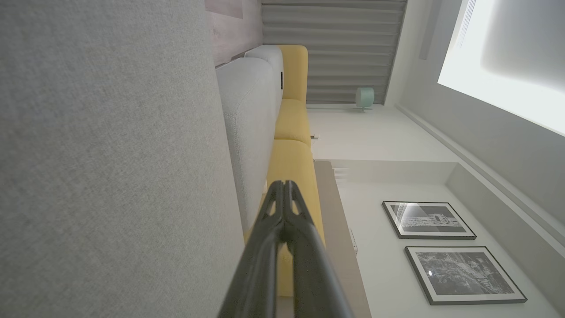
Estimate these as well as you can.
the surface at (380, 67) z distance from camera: 3.53 metres.
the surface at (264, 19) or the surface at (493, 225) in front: The surface at (493, 225).
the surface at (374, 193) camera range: 2.13 metres.
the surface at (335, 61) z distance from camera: 3.51 metres.
